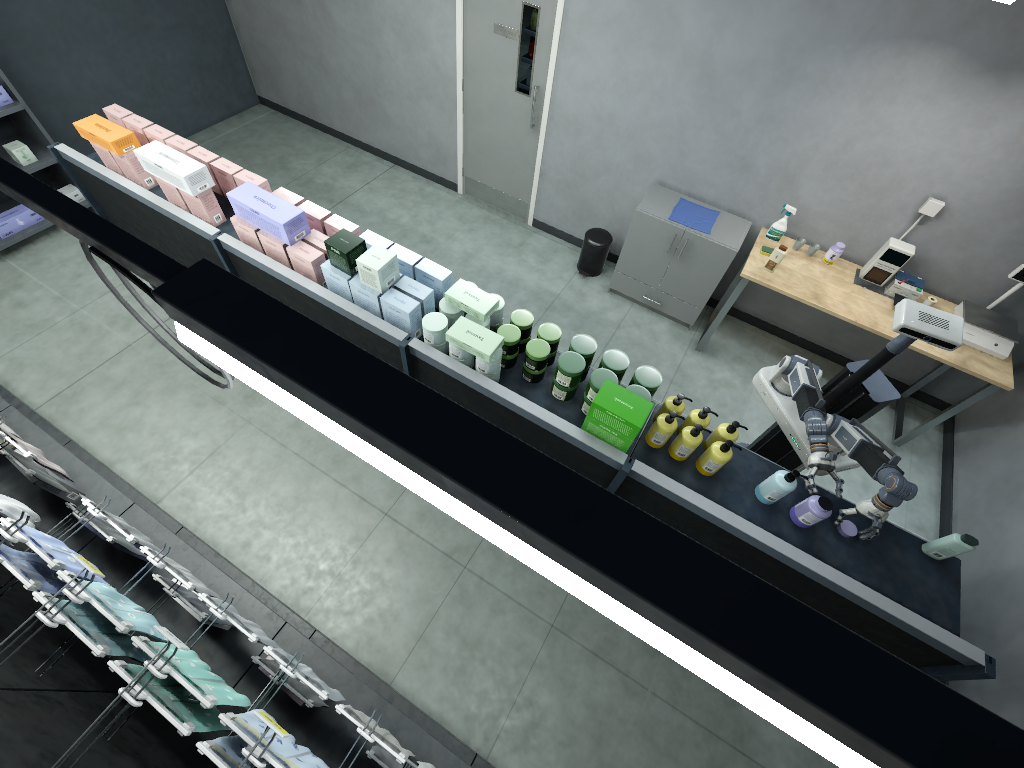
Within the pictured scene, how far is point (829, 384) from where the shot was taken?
91.02 inches

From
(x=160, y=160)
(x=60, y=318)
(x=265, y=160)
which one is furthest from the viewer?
(x=265, y=160)

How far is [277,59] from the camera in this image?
16.112ft

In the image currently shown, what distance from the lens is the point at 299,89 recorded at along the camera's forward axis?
5047 mm

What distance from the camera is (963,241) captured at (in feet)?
9.687

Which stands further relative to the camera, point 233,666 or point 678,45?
point 678,45

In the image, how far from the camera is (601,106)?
11.583 ft

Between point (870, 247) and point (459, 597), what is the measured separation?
11.846ft

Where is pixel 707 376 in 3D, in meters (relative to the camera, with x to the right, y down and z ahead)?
(1.591, -0.061, 3.776)

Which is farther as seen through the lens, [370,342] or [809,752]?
[809,752]

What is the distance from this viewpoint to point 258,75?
17.147ft

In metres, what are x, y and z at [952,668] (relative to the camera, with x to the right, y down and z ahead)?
(1.417, 0.915, 1.493)

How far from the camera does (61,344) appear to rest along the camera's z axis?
11.204 feet

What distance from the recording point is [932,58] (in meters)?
2.478

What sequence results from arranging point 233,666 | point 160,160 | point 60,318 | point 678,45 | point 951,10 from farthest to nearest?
point 60,318
point 678,45
point 951,10
point 160,160
point 233,666

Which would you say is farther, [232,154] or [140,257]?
[232,154]

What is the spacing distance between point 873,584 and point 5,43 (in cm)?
644.8

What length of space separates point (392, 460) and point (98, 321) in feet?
14.732

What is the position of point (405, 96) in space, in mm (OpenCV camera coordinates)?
(-1008, -2722, 4394)

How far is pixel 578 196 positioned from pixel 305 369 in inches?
167.51

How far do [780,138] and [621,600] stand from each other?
3721 mm

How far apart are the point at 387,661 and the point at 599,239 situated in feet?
11.356

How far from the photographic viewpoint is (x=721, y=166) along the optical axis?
133.26 inches
